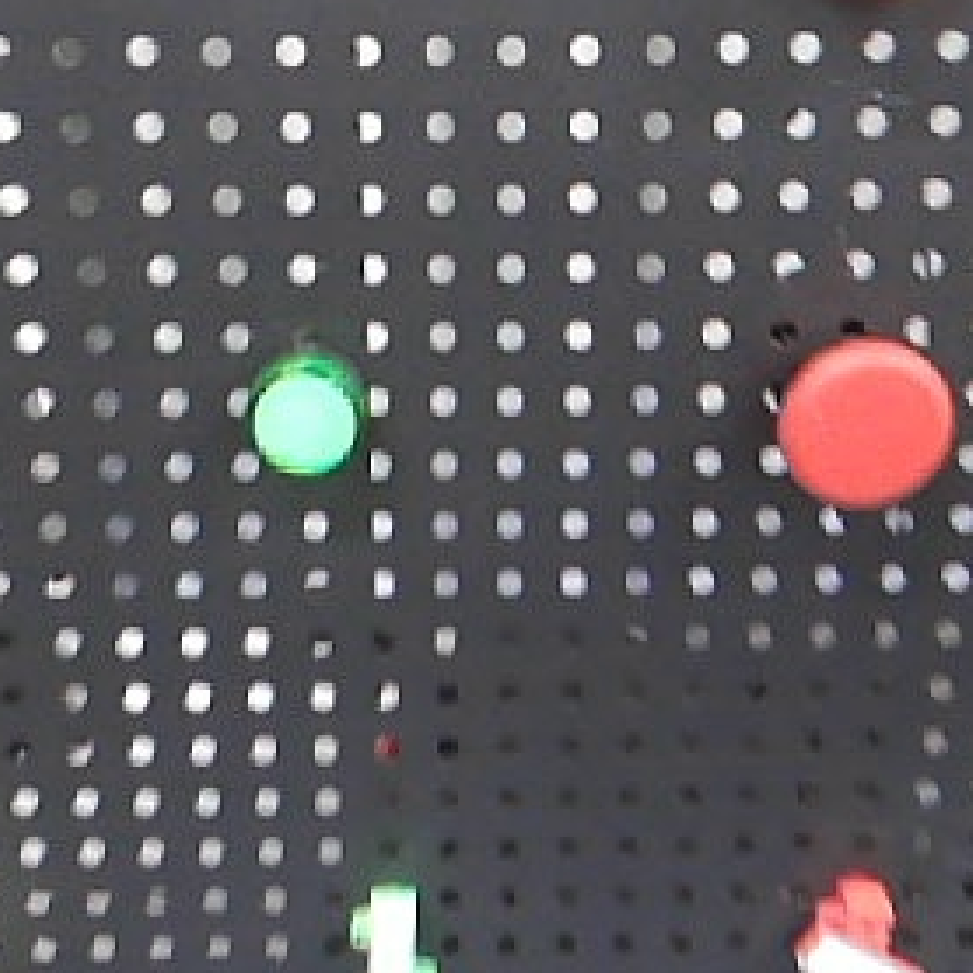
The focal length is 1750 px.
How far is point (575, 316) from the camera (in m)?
0.41
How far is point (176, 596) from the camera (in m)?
0.44
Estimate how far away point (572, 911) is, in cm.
48.0
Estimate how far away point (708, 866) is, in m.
0.47
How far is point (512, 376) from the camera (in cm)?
41.3
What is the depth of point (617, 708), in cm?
45.3
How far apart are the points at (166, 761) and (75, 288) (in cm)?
12.5
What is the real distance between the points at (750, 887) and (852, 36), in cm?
22.0
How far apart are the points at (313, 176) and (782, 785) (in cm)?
19.7
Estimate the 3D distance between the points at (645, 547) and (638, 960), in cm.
12.4
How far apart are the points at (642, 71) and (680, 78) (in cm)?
0.9
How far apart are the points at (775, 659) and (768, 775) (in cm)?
3.4
